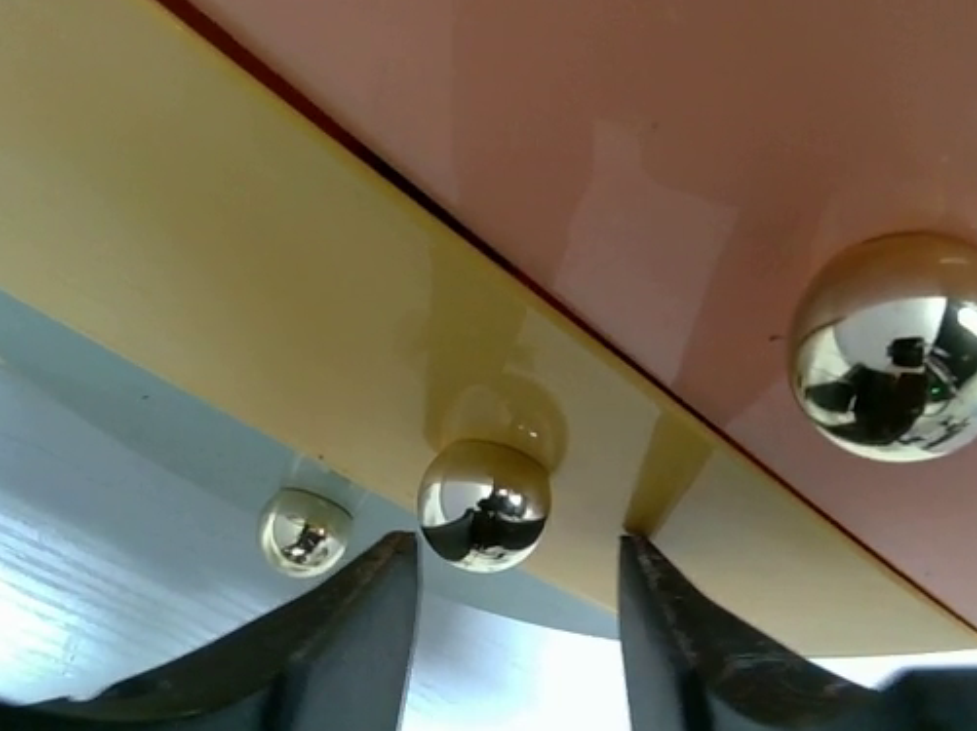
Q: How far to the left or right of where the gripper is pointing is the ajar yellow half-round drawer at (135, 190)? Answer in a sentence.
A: Centering the tool tip on the ajar yellow half-round drawer calls for a sideways translation of 4.6 centimetres left.
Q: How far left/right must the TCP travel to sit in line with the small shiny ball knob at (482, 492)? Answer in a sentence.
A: The left/right gap between the gripper fingers and the small shiny ball knob at (482, 492) measures 0.4 centimetres left.
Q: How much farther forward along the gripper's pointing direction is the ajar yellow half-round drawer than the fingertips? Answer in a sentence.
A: Along the tool axis, the ajar yellow half-round drawer sits beyond the tool tip by 0.6 centimetres.
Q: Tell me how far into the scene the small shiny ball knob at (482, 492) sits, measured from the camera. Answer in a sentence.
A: The small shiny ball knob at (482, 492) has a depth from the camera of 12.1 centimetres.
